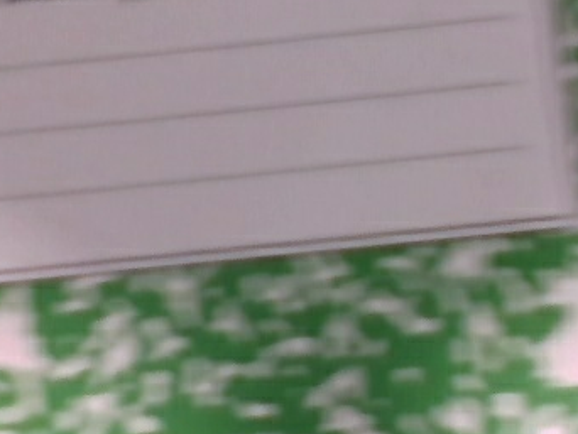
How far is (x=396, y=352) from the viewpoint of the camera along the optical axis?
112 mm

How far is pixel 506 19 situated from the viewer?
0.366 ft

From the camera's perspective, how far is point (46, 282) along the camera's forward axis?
11.5 centimetres

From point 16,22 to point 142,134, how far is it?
18 mm

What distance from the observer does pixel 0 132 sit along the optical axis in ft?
0.38

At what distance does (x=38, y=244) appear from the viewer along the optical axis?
0.376ft

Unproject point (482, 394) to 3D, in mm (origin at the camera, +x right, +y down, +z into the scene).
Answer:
(21, 19, 112)

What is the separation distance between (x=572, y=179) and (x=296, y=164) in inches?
1.19

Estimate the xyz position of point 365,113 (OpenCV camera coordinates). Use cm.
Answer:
(0.8, -1.1, 11.3)

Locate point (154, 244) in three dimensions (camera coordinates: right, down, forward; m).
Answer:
(-0.015, 0.003, 0.114)

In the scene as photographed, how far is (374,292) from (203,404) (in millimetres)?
22

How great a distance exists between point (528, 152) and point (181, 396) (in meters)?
0.05

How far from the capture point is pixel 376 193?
0.369ft

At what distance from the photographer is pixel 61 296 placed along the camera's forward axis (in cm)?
11.4

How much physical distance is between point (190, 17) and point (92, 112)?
15 millimetres

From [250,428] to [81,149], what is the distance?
0.04 meters

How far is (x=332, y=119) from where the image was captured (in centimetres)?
11.3

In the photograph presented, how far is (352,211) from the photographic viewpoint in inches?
4.44
